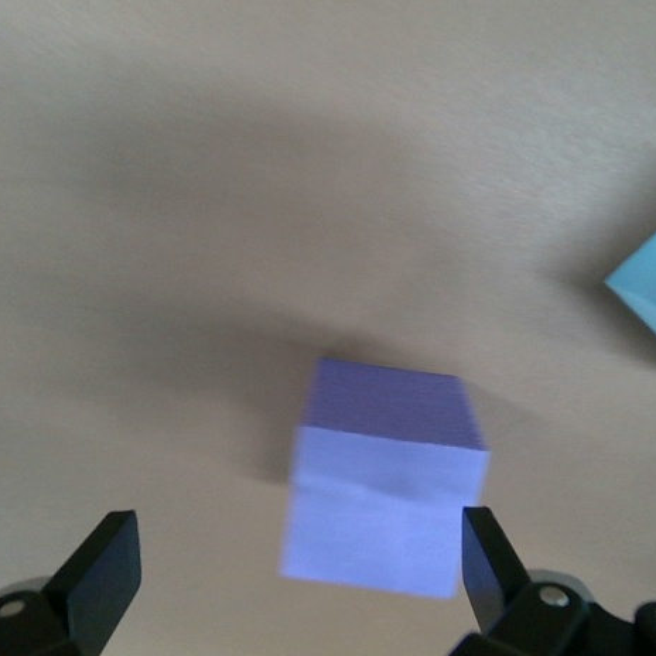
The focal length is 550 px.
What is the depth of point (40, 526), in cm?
25.9
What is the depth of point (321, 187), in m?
0.204
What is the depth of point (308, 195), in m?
0.206
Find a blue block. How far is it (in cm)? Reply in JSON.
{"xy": [392, 454], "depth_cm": 17.8}
